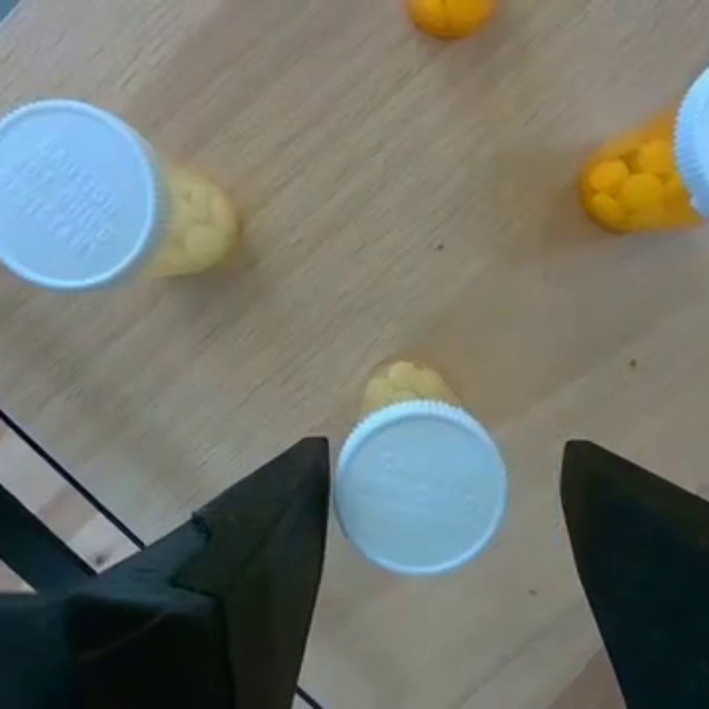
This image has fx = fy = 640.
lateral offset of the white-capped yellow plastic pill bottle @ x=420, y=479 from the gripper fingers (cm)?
0.7 cm left to line up with the white-capped yellow plastic pill bottle @ x=420, y=479.
